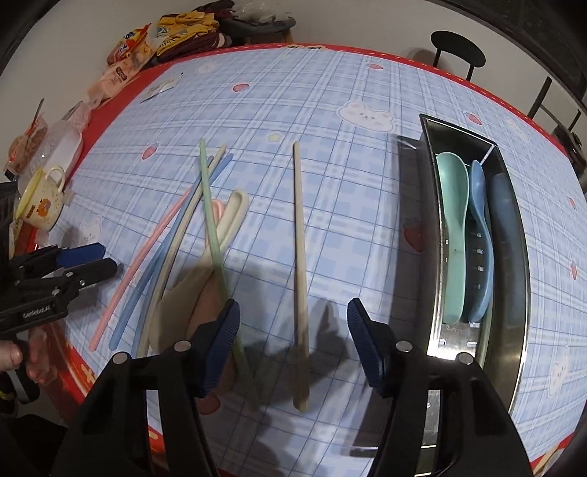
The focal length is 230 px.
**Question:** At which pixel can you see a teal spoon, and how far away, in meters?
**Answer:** column 453, row 228, 0.140 metres

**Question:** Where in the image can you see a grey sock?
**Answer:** Grey sock not visible

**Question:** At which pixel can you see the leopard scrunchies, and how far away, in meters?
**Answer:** No leopard scrunchies in view

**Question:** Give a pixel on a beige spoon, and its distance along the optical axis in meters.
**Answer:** column 227, row 224, 0.161 metres

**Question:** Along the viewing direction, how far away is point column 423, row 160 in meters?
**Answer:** 0.167

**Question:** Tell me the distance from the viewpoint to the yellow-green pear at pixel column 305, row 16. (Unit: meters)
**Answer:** Yellow-green pear not found

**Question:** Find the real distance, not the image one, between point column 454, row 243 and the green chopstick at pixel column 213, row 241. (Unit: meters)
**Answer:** 0.177

